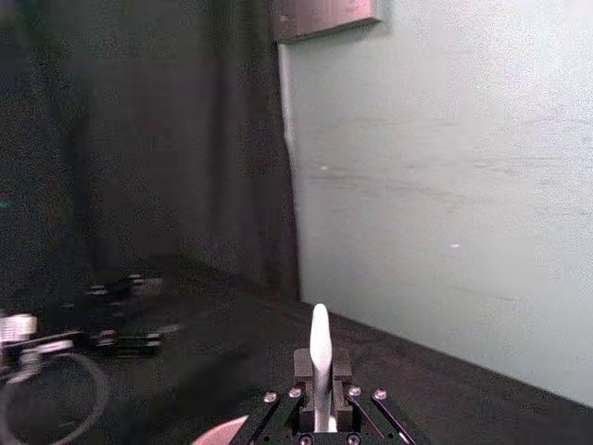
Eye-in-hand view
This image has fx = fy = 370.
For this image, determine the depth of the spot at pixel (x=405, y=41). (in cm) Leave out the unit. 68.3
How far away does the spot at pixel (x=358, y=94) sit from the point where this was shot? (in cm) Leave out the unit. 77.4
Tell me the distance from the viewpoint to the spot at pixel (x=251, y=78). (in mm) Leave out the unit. 843
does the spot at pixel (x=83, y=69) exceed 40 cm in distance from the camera Yes
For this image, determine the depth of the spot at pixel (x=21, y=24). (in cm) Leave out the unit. 61.2
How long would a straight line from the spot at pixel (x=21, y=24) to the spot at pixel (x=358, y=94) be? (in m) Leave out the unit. 0.620
